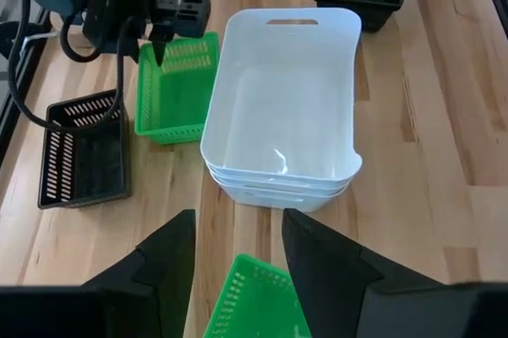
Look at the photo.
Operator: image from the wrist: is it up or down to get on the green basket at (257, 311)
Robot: down
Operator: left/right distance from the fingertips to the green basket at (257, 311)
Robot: right: 34 mm
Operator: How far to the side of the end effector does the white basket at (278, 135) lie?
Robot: right: 71 mm
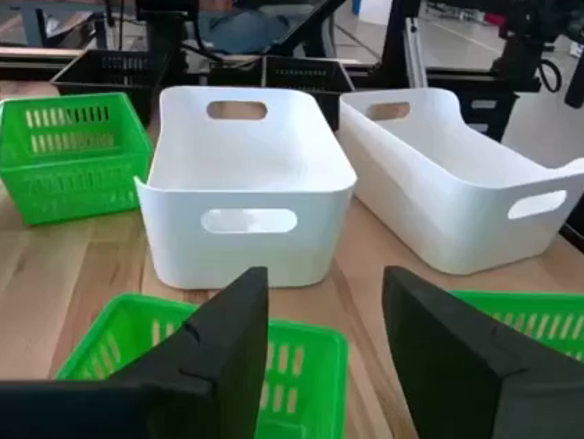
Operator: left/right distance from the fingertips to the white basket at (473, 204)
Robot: right: 113 mm
